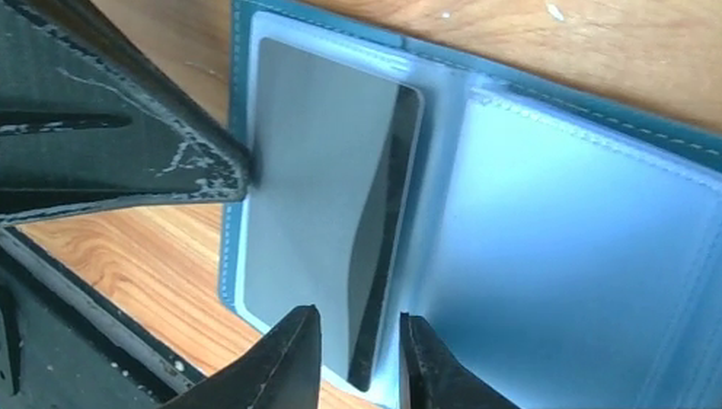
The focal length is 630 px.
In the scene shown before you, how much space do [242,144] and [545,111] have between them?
0.298 ft

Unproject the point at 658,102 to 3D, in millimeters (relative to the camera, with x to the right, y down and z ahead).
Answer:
(56, -19, 117)

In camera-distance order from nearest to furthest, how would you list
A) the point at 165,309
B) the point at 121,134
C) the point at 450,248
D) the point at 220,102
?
the point at 450,248 → the point at 121,134 → the point at 220,102 → the point at 165,309

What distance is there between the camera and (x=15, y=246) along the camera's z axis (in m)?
0.33

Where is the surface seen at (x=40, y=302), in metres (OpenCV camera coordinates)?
(-0.163, 0.050, 0.320)

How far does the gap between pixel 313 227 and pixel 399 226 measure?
0.03m

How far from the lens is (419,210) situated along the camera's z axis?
0.473 ft

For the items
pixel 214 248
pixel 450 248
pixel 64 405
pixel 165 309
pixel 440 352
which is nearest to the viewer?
pixel 440 352

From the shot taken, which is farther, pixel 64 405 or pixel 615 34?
pixel 64 405

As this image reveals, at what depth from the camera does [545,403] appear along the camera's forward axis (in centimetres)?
12.7

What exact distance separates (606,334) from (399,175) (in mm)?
58

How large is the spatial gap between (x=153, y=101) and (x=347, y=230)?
0.06 m

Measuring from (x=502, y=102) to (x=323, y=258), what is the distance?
6.8 cm

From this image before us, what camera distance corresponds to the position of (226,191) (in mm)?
175

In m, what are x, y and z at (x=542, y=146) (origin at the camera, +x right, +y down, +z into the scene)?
(0.034, -0.011, 0.118)

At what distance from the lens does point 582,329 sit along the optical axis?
11.9 centimetres

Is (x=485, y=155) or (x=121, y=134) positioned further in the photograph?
(x=121, y=134)

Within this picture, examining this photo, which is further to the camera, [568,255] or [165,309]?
[165,309]

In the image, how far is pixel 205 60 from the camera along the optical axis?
192 millimetres

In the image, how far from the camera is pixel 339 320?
0.17m

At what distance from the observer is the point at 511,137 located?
12.2 centimetres

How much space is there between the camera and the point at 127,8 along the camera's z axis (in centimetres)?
20.9

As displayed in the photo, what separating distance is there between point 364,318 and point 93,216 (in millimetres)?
148
